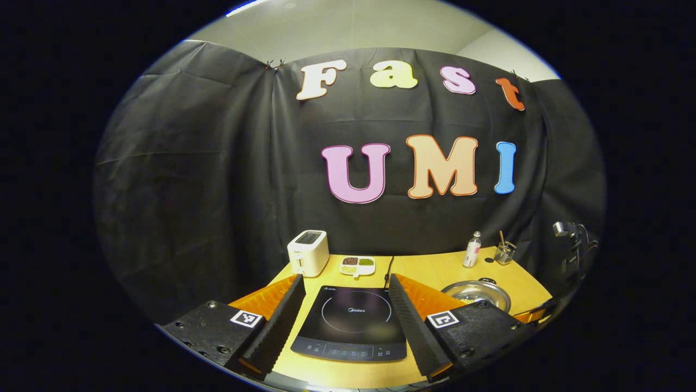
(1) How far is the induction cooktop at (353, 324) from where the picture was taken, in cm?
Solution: Around 34.4 centimetres
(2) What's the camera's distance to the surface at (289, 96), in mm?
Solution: Around 774 millimetres
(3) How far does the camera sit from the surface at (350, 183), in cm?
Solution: Around 79.6 centimetres
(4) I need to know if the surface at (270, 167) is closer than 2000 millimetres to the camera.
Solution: Yes
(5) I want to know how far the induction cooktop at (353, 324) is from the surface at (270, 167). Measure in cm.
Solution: Around 90.1 centimetres
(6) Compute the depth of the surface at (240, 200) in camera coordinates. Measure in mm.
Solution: Around 689 millimetres
